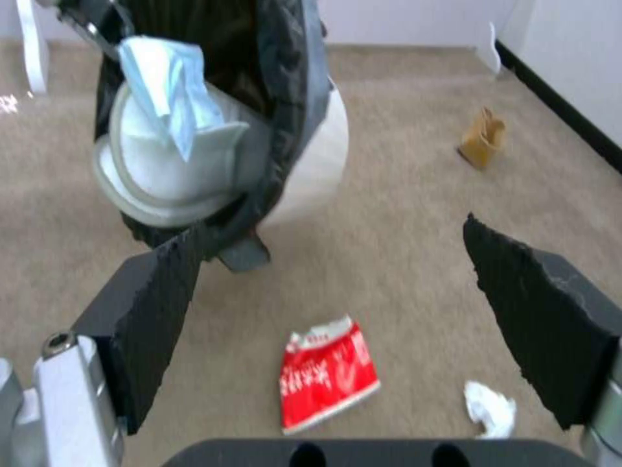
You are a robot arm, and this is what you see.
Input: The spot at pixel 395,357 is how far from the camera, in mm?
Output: It's 552 millimeters away.
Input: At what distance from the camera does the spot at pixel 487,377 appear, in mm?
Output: It's about 573 millimeters away.
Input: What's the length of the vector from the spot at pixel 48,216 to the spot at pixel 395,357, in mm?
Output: ~620 millimeters
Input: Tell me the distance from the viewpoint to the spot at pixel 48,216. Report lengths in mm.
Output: 529 millimeters.
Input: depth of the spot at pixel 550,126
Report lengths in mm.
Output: Maybe 1210 millimeters.
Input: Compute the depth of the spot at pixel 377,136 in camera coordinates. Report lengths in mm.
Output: The spot at pixel 377,136 sits about 892 millimeters away.
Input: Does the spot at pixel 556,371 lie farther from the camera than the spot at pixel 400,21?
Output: No
